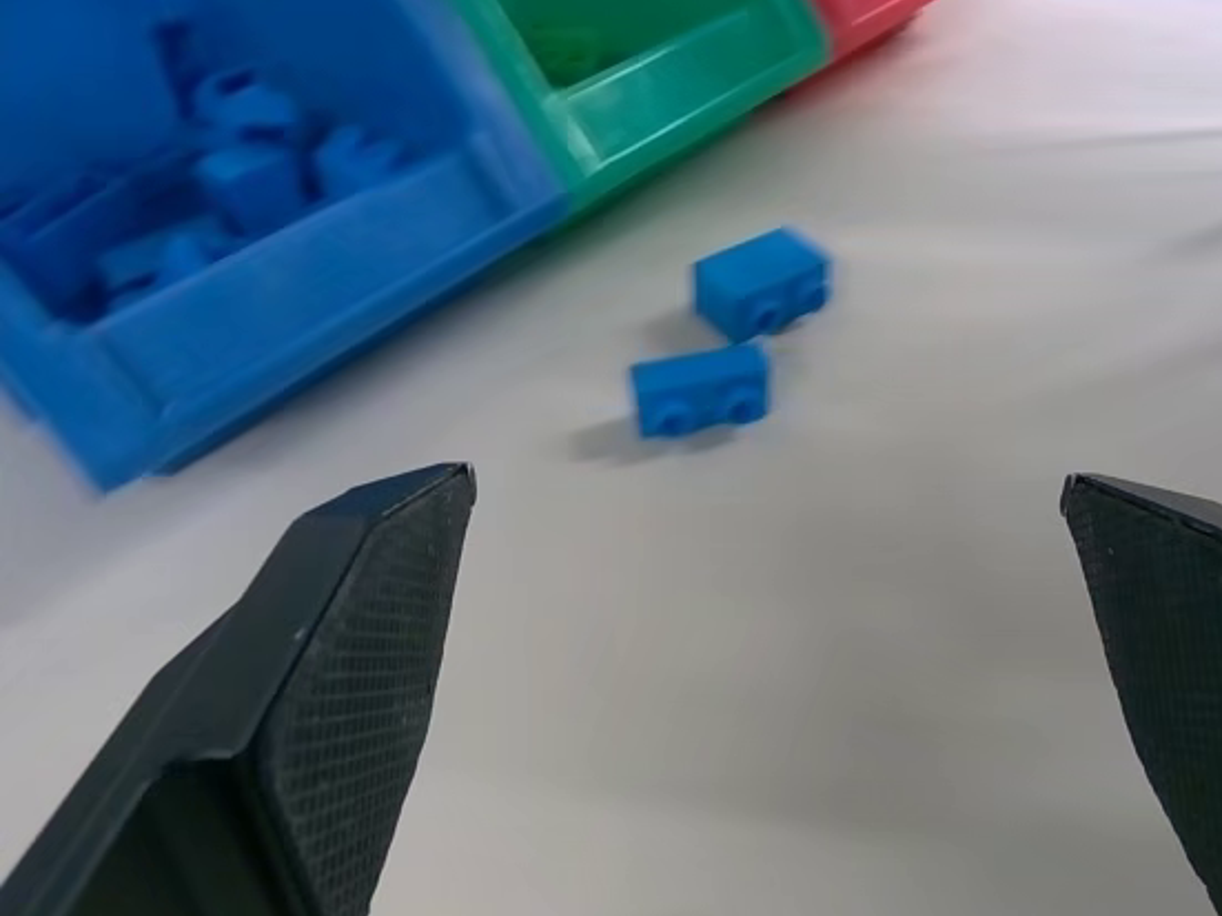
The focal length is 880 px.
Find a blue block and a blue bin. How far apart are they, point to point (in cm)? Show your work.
Blue block: at (766, 280), depth ≈ 22.1 cm
Blue bin: at (269, 151), depth ≈ 23.5 cm
Difference in the image plane ≈ 13.9 cm
Depth difference = 23.5 - 22.1 = 1.4 cm
Distance = sqrt(difference in the image plane^2 + depth difference^2) = sqrt(13.9^2 + 1.4^2) = 14.0 cm
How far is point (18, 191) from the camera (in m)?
0.246
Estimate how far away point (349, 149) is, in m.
0.236
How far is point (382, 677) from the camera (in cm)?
7.3
